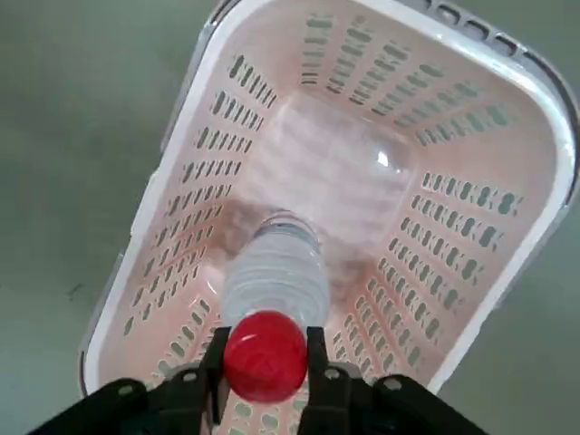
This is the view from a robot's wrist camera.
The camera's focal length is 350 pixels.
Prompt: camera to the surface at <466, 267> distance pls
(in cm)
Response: I'd say 21.5 centimetres.

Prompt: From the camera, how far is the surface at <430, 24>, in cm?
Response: Maybe 16.2 centimetres.

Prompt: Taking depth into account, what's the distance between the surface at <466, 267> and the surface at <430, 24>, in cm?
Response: approx 13.9 centimetres

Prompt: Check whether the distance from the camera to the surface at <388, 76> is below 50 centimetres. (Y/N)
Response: Y

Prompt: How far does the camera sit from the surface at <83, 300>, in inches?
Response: It's about 15.2 inches away.

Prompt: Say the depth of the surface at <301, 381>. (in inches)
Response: 5.1 inches, roughly.

